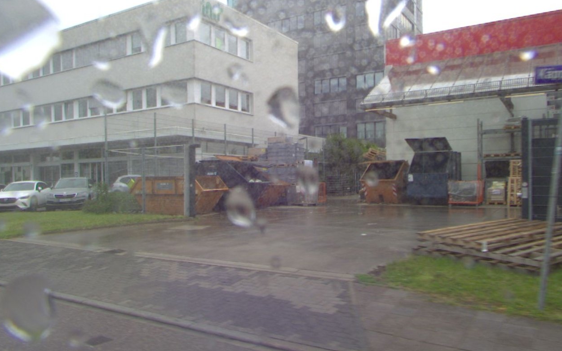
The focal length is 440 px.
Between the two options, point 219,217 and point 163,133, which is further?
point 163,133

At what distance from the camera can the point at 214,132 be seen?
27.5 meters

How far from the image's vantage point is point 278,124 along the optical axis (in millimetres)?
34488

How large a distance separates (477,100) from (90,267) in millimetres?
16596

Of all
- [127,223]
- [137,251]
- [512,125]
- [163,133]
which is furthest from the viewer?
[163,133]

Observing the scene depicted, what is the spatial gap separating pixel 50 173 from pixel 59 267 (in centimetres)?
3290

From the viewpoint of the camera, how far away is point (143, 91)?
95.9ft

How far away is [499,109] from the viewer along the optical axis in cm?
2279

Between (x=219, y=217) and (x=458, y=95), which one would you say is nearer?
(x=219, y=217)

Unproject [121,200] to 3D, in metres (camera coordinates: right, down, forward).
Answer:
(-7.47, 1.11, 20.57)

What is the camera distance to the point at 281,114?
34.9 m

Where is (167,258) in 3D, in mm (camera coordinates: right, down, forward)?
(-2148, 1518, 8341)

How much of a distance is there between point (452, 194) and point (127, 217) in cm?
1363

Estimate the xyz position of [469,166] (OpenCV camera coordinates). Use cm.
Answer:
(1001, -47, 2351)

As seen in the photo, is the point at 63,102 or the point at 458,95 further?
the point at 63,102

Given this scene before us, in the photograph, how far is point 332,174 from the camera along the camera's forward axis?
34728mm

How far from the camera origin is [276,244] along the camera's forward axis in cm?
954

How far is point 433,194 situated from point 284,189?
6.89m

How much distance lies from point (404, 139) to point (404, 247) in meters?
17.5

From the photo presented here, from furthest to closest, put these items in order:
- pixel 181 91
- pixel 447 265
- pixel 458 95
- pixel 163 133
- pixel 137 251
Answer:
pixel 181 91, pixel 163 133, pixel 458 95, pixel 137 251, pixel 447 265

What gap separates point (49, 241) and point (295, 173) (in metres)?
13.3

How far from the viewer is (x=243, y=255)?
8519 mm

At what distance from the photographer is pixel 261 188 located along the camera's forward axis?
1924 centimetres
